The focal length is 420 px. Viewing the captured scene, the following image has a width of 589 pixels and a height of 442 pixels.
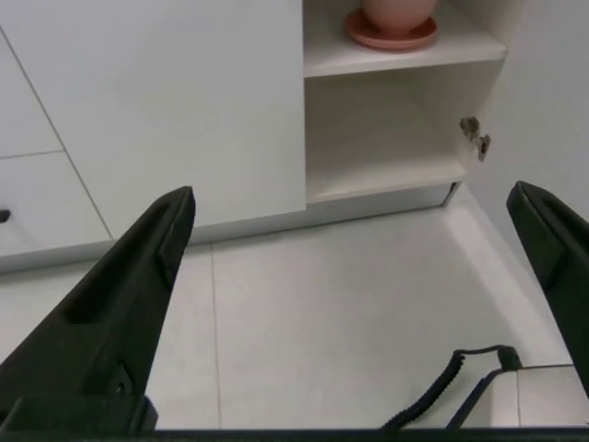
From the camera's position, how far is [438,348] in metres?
0.736

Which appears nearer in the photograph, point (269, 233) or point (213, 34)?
point (213, 34)

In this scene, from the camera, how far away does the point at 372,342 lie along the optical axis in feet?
2.461

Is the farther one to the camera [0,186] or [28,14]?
[0,186]

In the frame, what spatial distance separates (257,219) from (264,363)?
303mm

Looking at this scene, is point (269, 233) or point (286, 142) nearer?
point (286, 142)

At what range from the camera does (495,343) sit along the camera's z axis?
0.739m

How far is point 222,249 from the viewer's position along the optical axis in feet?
2.956

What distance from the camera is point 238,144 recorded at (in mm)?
713

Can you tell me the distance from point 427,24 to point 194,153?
467 millimetres

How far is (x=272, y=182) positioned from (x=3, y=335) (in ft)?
1.855

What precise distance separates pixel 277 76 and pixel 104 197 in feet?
1.185

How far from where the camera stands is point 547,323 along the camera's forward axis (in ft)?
2.484

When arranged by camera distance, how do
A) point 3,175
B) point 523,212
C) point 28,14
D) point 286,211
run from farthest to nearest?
1. point 286,211
2. point 3,175
3. point 28,14
4. point 523,212

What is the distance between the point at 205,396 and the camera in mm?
697

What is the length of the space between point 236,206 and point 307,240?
0.614 feet

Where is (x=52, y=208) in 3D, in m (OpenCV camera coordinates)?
(-0.408, -0.020, 0.734)

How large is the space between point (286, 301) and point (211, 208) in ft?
0.752

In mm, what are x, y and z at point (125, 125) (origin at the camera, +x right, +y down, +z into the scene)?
(-256, -145, 653)

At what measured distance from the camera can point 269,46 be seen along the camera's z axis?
2.005 ft

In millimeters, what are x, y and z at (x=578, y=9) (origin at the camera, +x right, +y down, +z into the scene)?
(398, -297, 551)

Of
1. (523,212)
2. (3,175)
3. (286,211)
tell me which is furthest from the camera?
(286,211)

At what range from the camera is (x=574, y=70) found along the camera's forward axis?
57.6 cm
